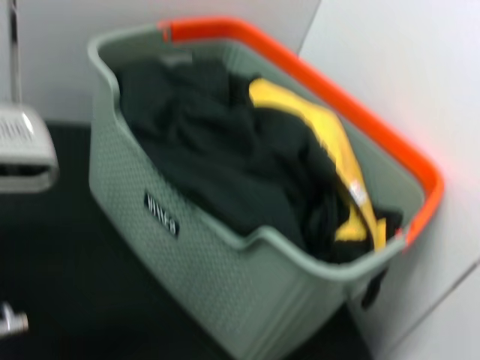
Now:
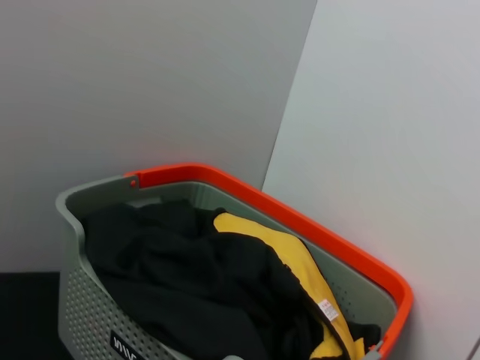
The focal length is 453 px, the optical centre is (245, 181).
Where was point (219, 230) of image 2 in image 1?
[255, 98]
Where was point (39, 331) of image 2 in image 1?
[70, 177]
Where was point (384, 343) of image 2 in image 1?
[410, 231]
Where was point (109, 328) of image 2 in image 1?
[142, 186]
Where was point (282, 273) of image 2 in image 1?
[319, 153]
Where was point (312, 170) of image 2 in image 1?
[360, 41]
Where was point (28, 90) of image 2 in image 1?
out of view
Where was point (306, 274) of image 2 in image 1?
[340, 154]
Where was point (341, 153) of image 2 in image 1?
[398, 25]
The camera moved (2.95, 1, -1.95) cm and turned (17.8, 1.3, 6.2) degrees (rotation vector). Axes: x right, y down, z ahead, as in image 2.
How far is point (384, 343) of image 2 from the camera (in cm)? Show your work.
In image 1: (410, 231)
Lens distortion: small
With the camera's turn undone = (410, 231) rotated by (-17.8, -1.3, -6.2) degrees = (424, 362)
Shift in x = 424 − 384 = 40 px
Pixels from centre = 424 − 245 = 179 px
Depth = (focal length × move right − pixels from centre × move ahead) ÷ shift = (453 × 2.95 − 179 × (-1.95)) ÷ 40 = (1336.35 − (-349.05)) ÷ 40 = 1685.4 ÷ 40 = 42.1 cm
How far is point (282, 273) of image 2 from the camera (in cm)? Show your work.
In image 1: (319, 153)
Lens distortion: small
With the camera's turn undone = (319, 153) rotated by (-17.8, -1.3, -6.2) degrees = (315, 288)
Shift in x = 315 − 282 = 33 px
Pixels from centre = 315 − 245 = 70 px
Depth = (focal length × move right − pixels from centre × move ahead) ÷ shift = (453 × 2.95 − 70 × (-1.95)) ÷ 33 = (1336.35 − (-136.5)) ÷ 33 = 1472.85 ÷ 33 = 44.6 cm
